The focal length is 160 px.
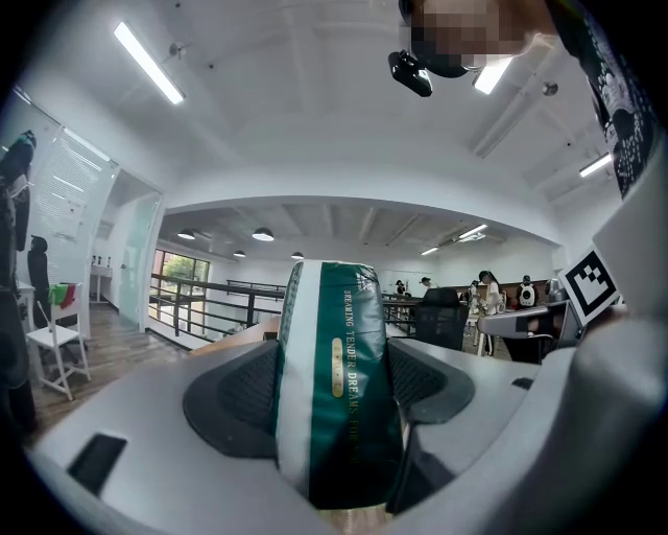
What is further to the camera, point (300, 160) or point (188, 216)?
point (188, 216)

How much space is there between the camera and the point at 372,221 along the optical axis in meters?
5.46

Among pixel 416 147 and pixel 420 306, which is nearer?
pixel 420 306

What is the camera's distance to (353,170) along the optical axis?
184.3 cm

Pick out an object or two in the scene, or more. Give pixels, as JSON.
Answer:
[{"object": "packet", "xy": [336, 387]}]

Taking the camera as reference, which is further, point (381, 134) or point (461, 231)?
point (461, 231)

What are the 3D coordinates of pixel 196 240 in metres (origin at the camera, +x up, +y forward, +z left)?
(0.924, 4.717, 4.971)

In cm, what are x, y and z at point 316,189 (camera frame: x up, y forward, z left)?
(93.4, 181.3, 18.8)

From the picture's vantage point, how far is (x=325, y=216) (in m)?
5.61

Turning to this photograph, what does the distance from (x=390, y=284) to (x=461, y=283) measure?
119.04 inches

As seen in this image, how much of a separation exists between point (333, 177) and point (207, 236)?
5307 mm

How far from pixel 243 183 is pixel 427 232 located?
19.694 ft

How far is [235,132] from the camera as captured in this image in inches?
83.41

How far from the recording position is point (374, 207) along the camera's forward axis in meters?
1.93

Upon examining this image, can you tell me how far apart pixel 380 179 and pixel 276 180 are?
4.437ft

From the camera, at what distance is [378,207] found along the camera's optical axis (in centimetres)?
192.4

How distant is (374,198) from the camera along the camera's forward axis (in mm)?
1766

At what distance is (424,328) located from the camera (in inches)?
52.65
